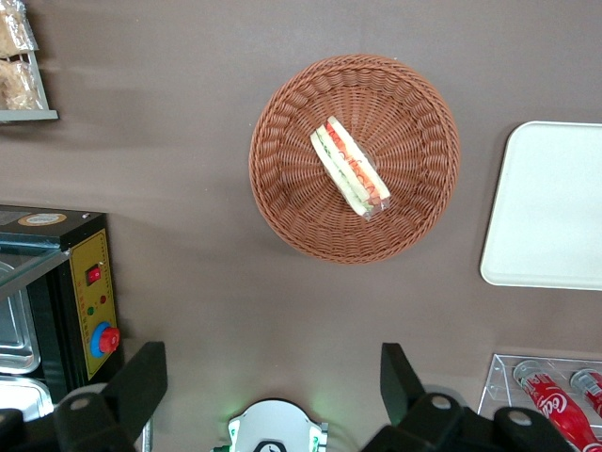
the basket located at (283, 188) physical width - 0.291 m
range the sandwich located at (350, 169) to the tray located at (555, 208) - 0.354 m
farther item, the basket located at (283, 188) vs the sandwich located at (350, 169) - The basket
